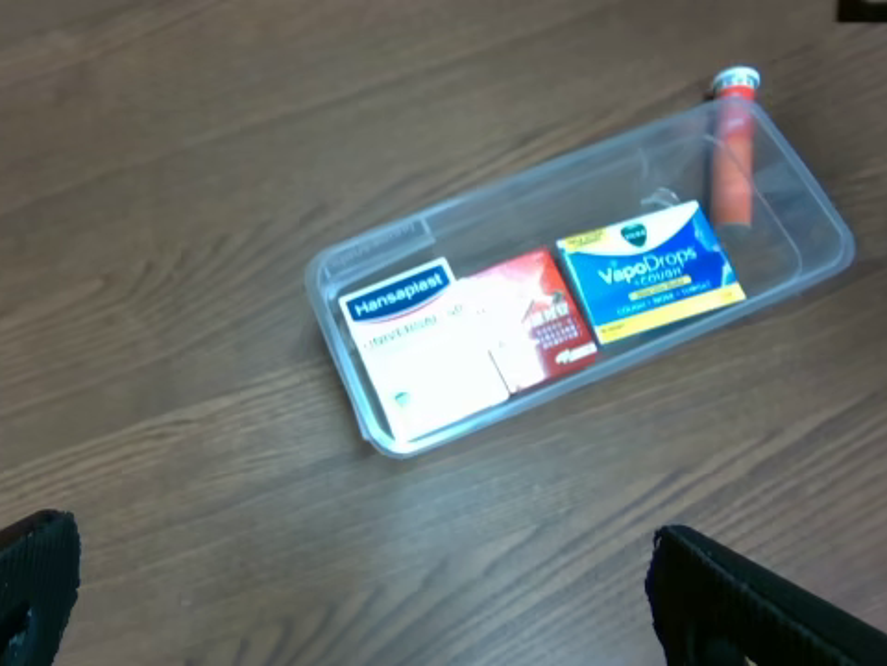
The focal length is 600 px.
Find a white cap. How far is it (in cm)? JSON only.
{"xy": [738, 74], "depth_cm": 47.9}
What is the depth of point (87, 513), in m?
0.417
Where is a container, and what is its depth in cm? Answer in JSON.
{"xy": [799, 239], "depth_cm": 38.7}
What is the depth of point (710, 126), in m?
0.406
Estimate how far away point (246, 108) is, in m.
0.510
